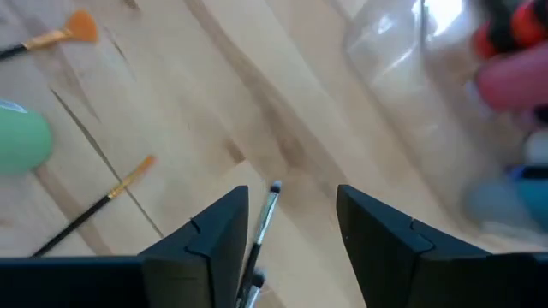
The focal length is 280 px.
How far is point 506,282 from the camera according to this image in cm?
4.1

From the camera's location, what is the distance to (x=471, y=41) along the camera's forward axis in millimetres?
261

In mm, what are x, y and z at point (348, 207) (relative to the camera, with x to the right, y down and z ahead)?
(27, 20, 100)

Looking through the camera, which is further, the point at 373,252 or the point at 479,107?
the point at 479,107

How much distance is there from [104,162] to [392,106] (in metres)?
0.239

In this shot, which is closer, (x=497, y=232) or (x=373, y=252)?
(x=373, y=252)

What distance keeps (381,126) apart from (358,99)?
3.1cm

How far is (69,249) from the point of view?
0.200 meters

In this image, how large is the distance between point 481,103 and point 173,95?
27.7cm

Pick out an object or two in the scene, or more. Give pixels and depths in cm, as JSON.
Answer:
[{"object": "brush", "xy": [261, 226], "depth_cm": 22.2}]

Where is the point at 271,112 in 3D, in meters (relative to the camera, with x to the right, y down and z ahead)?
(-0.001, -0.032, 0.228)

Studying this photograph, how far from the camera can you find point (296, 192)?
0.229 meters

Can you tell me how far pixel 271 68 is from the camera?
0.230 m

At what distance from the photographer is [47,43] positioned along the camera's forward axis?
202mm

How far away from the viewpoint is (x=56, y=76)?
203 mm

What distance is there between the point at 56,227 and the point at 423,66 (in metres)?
0.327

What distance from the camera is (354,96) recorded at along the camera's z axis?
0.240 m

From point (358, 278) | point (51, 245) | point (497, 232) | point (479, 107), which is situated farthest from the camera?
point (479, 107)
